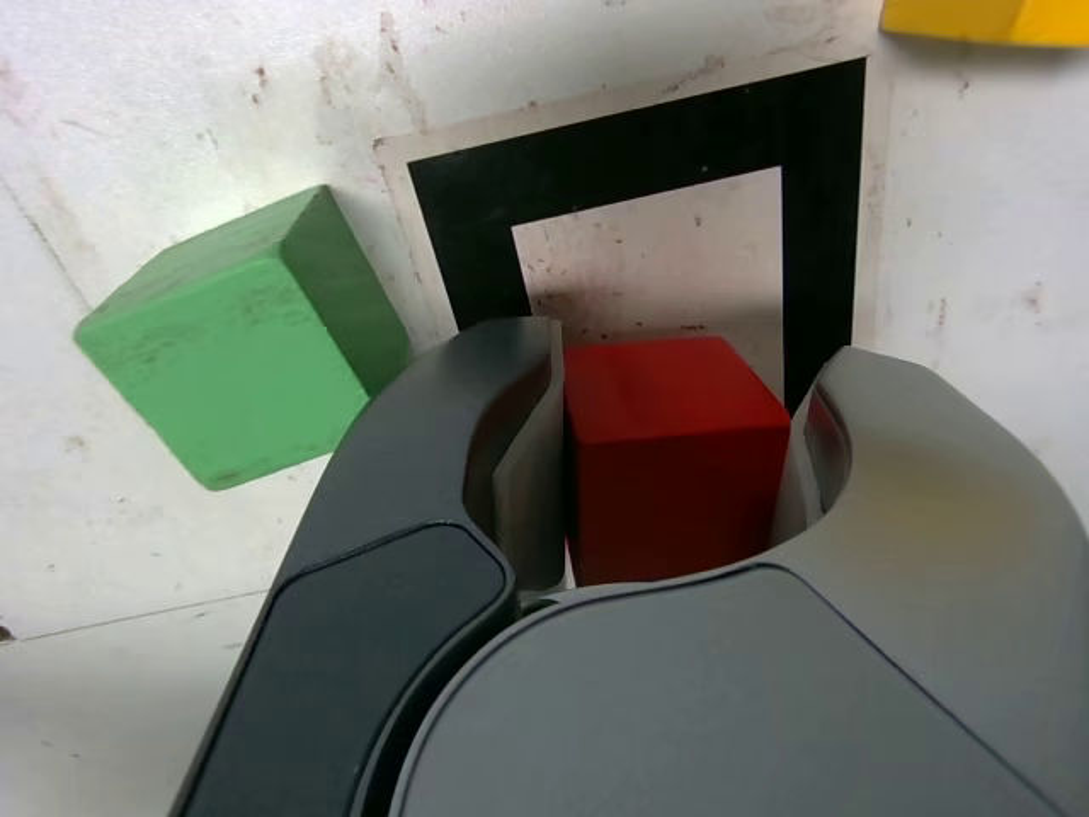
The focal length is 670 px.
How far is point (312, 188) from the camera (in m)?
0.139
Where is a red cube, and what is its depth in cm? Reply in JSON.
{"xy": [669, 446], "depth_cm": 11.3}
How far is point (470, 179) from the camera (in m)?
0.141
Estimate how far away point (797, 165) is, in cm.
14.6
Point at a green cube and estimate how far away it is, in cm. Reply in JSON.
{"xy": [239, 349], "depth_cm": 11.6}
